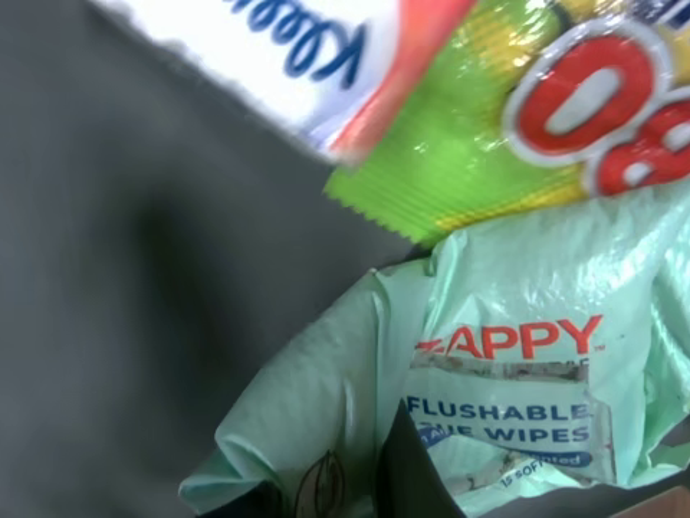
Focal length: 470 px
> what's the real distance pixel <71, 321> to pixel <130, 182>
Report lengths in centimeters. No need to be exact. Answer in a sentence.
The vector from pixel <71, 321> to pixel <130, 182> has a length of 3 centimeters.
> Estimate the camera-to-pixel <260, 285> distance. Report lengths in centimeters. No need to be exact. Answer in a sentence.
The distance between the lens and pixel <260, 285> is 10 centimeters.
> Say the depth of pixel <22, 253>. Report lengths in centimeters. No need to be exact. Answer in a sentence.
Pixel <22, 253> lies at roughly 9 centimeters from the camera.
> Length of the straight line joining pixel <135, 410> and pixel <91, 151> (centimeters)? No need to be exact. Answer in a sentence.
The real-world distance between pixel <135, 410> and pixel <91, 151> is approximately 6 centimeters.
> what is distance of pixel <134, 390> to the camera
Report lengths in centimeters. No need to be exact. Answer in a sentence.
The camera sees pixel <134, 390> at a depth of 10 centimeters.
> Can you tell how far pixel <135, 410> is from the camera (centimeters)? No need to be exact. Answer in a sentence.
Pixel <135, 410> has a depth from the camera of 10 centimeters.
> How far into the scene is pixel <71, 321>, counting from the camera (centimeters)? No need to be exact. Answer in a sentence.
Pixel <71, 321> is at a depth of 10 centimeters.
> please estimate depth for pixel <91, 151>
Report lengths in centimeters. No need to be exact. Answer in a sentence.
In camera coordinates, pixel <91, 151> has a depth of 8 centimeters.
